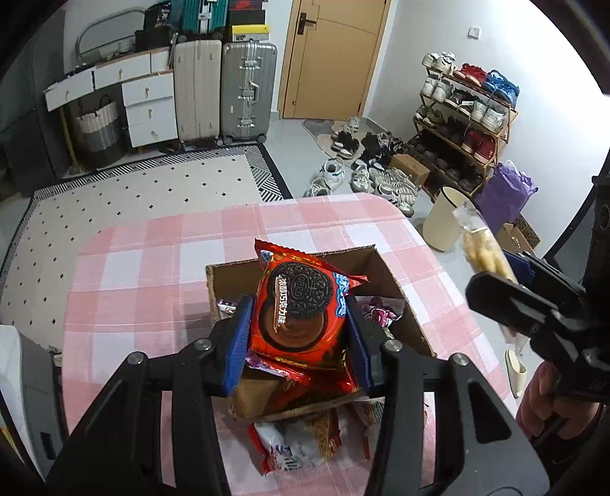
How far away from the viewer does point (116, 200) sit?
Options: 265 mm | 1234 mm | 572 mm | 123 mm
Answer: 1234 mm
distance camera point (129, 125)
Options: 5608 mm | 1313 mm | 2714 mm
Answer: 1313 mm
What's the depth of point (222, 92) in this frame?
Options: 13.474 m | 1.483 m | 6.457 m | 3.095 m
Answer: 1.483 m
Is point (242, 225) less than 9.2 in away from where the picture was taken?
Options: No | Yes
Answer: No
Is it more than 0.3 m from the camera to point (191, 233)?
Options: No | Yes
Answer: Yes
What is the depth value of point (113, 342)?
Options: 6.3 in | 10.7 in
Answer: 10.7 in
